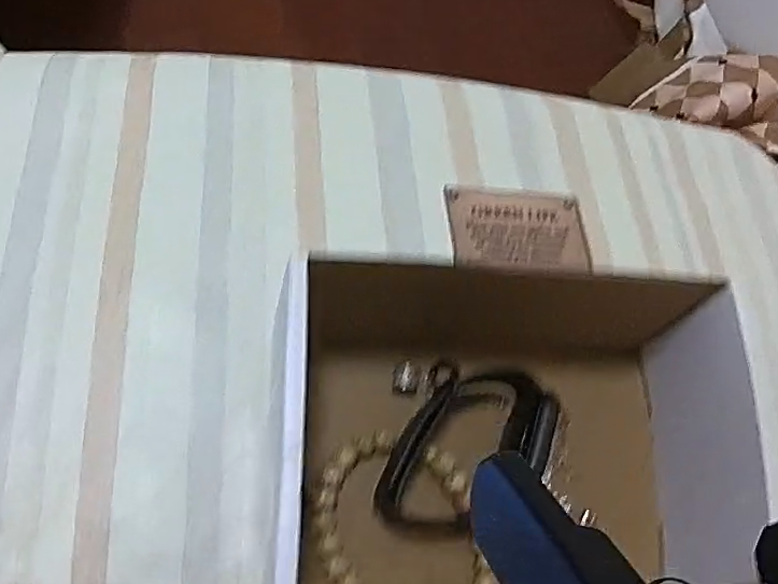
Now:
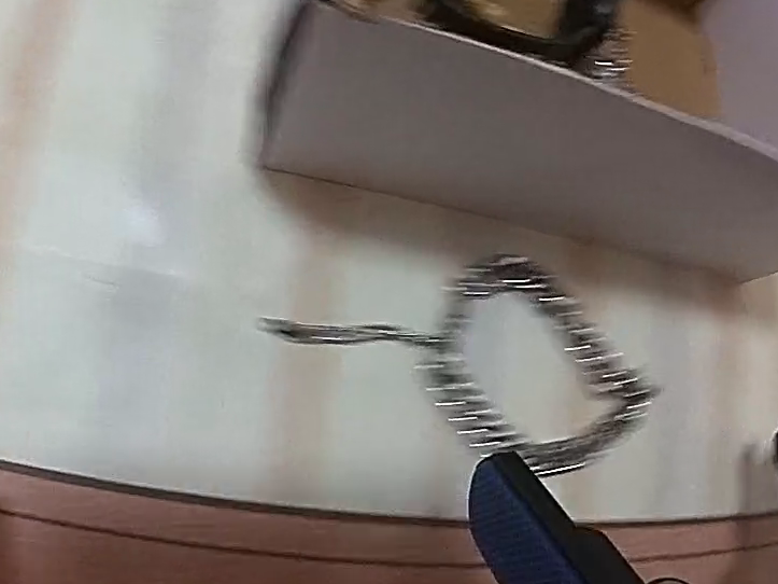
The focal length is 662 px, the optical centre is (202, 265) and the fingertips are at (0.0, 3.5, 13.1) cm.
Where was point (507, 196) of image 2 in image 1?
out of view
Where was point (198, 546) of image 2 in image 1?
out of view
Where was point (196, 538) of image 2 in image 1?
out of view
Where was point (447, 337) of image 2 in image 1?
out of view
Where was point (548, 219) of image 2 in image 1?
out of view
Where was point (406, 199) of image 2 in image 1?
out of view
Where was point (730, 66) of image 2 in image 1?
[661, 411]
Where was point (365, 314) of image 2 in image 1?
out of view
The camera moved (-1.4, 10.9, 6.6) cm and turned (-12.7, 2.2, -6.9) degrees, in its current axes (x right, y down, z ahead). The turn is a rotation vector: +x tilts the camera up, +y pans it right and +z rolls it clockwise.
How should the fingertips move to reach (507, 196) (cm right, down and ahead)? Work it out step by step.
In image 1: out of view, so can't triangulate
Estimated depth ≈ 15.3 cm
Right of the camera ≈ 7.6 cm
Down from the camera ≈ -1.7 cm
Offset = (right, down, depth) - fingertips = (7.6, -1.7, 15.3) - (0.0, 3.5, 13.1) = (7.6, -5.2, 2.2) cm
Between the fingers? no
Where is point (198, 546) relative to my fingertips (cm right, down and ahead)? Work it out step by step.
In image 1: out of view, so can't triangulate
Estimated depth ≈ 14.2 cm
Right of the camera ≈ -0.1 cm
Down from the camera ≈ 6.4 cm
Offset = (right, down, depth) - fingertips = (-0.1, 6.4, 14.2) - (0.0, 3.5, 13.1) = (-0.1, 2.9, 1.1) cm
Between the fingers? no
